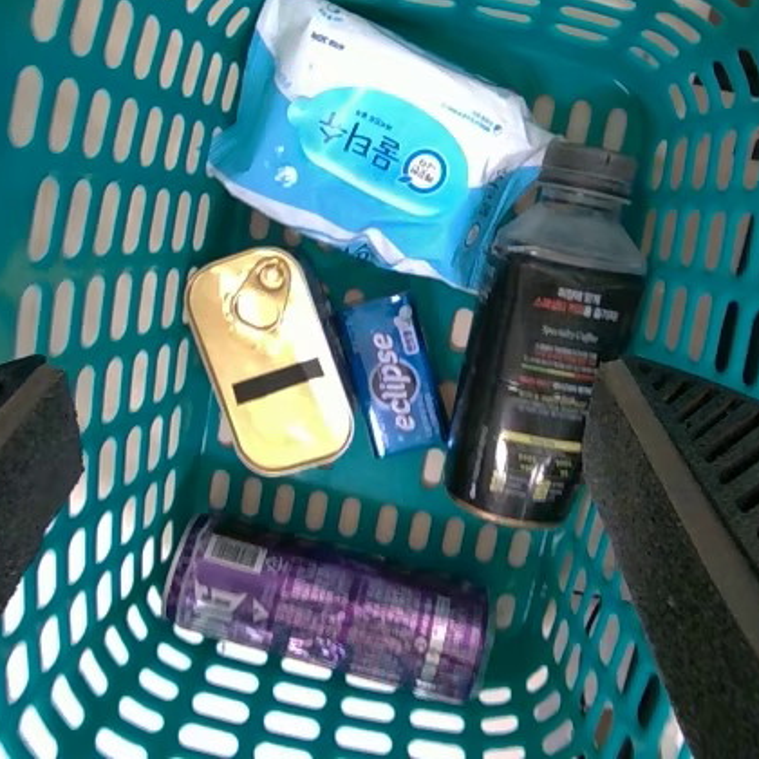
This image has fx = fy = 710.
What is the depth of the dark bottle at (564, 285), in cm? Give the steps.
Real span ≈ 16.3 cm
Edges: (502, 525), (599, 150)
Span in the image = √((599 - 502)² + (525 - 150)²) = 387 px
Depth = focal length · real span / span in the image = 710 · 16.3 / 387 = 29.9 cm
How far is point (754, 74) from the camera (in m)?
0.25
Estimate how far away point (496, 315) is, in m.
0.30
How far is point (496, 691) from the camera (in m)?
0.35
